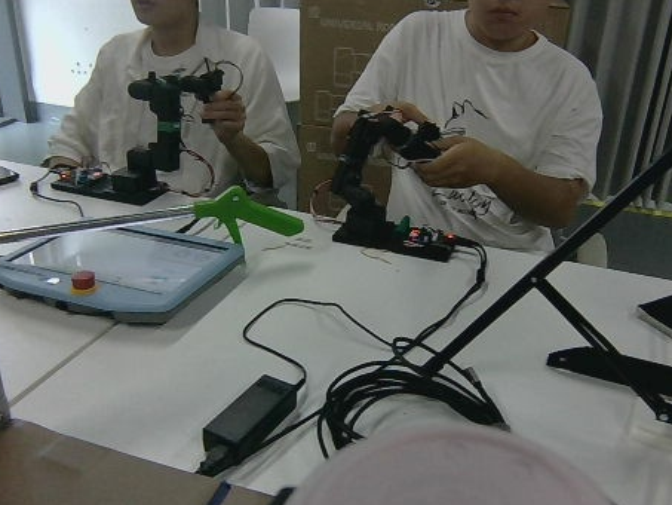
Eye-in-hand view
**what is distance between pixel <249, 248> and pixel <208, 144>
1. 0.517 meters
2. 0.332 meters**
1

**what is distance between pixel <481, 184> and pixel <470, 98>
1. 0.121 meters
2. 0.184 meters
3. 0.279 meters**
2

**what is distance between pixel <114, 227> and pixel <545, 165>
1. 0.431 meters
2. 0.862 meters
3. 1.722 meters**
2

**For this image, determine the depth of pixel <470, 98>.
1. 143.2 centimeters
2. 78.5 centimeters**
1

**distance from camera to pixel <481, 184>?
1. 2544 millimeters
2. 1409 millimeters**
2

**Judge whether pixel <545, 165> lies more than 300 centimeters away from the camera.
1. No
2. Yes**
1

